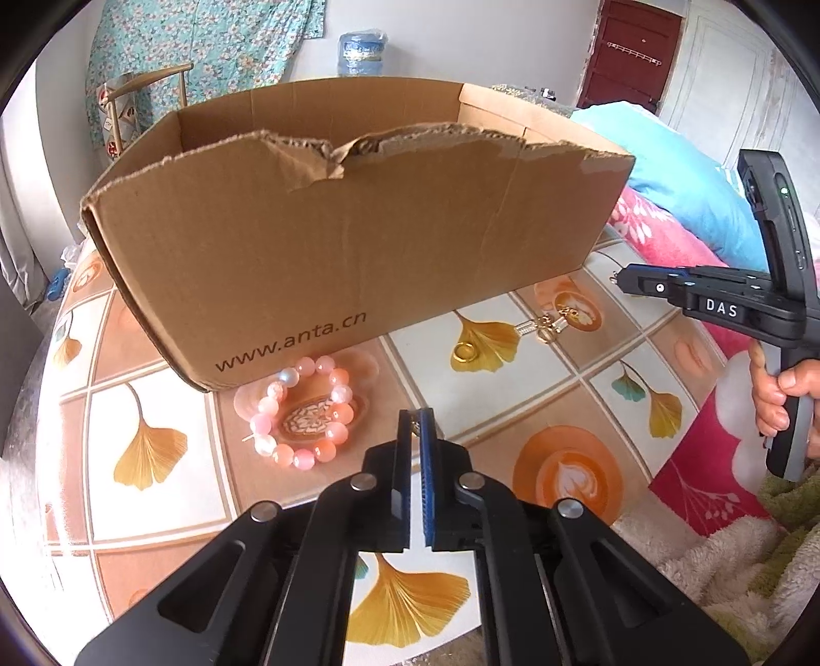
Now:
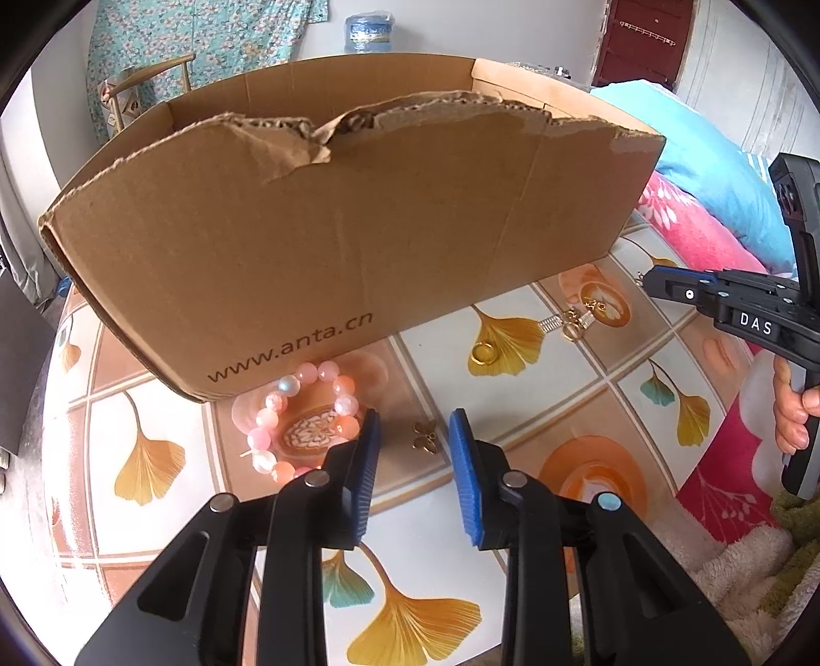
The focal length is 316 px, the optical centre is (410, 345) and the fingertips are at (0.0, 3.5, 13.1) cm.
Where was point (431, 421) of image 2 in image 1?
[418, 409]
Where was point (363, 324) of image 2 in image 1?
[357, 322]
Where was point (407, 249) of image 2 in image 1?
[401, 256]
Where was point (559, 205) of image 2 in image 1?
[533, 220]
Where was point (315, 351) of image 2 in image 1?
[314, 346]
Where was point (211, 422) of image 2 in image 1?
[213, 411]
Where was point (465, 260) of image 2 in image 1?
[449, 268]
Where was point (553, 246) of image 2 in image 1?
[529, 258]
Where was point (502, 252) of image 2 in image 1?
[483, 262]
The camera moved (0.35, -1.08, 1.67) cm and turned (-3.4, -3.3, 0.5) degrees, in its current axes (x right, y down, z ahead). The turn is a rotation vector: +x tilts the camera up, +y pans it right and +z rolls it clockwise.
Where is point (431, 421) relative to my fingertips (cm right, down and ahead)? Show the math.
Match in image 1: (418, 409)
Lens distortion: small
With the camera's turn undone = (418, 409) rotated by (3.4, 3.3, -0.5) degrees = (437, 390)
Parallax in y = 390 − 421 = -31 px
Pixels from centre = 390 − 345 = 45 px
Depth = (focal length × move down − pixels from centre × move ahead) ÷ parallax = (316 × (-1.08) − 45 × 1.67) ÷ (-31) = (-341.28 − 75.15) ÷ (-31) = -416.43 ÷ (-31) = 13.4 cm
Right of the camera = (x − centre x) × depth ÷ focal length = (431 − 410) × 13.4 ÷ 316 = 0.9 cm
Down from the camera = (y − centre y) × depth ÷ focal length = (421 − 345) × 13.4 ÷ 316 = 3.2 cm
From the fingertips = (right, down, depth) − fingertips = (0.9, 3.2, 13.4) − (0.0, 3.5, 13.1) = (0.9, -0.3, 0.3) cm
Would closing now pinch that exact spot? yes
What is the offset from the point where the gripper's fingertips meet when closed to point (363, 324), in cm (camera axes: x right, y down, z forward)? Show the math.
Match in image 1: (357, 322)
Lens distortion: small
With the camera's turn undone = (357, 322) rotated by (3.4, 3.3, -0.5) degrees = (375, 304)
Parallax in y = 304 − 324 = -20 px
Pixels from centre = 304 − 345 = -41 px
Depth = (focal length × move down − pixels from centre × move ahead) ÷ parallax = (316 × (-1.08) − (-41) × 1.67) ÷ (-20) = (-341.28 − (-68.47)) ÷ (-20) = -272.81 ÷ (-20) = 13.6 cm
Right of the camera = (x − centre x) × depth ÷ focal length = (363 − 410) × 13.6 ÷ 316 = -2.0 cm
Down from the camera = (y − centre y) × depth ÷ focal length = (324 − 345) × 13.6 ÷ 316 = -0.9 cm
From the fingertips = (right, down, depth) − fingertips = (-2.0, -0.9, 13.6) − (0.0, 3.5, 13.1) = (-2.0, -4.4, 0.5) cm
Would closing now pinch that exact spot? no
